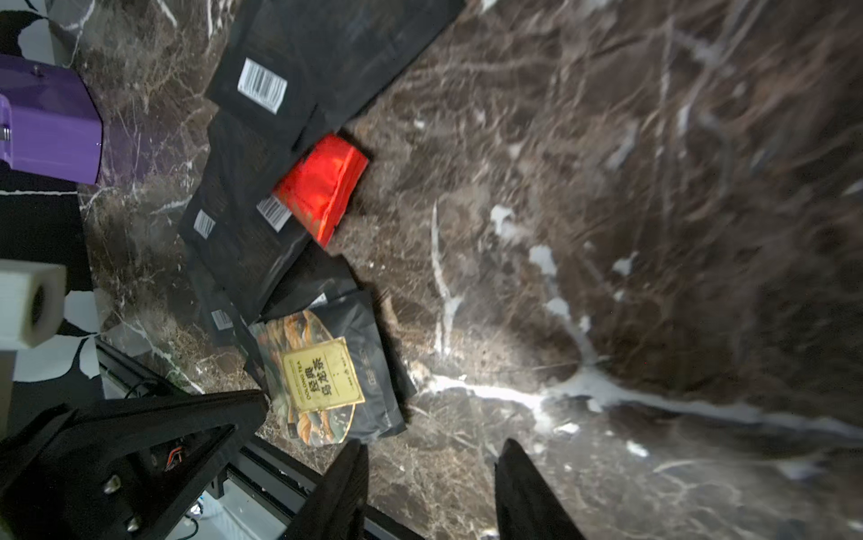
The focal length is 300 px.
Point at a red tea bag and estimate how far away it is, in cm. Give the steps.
Location: (316, 188)
Edges: (297, 219), (361, 153)
Span in pixels = √((361 − 297)² + (219 − 153)²) = 92 px
True span ≈ 5.4 cm
Depth = focal length × true span / span in pixels = 300 × 5.4 / 92 = 17.6 cm
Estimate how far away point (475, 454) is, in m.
0.15
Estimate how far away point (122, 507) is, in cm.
13.1
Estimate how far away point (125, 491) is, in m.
0.14
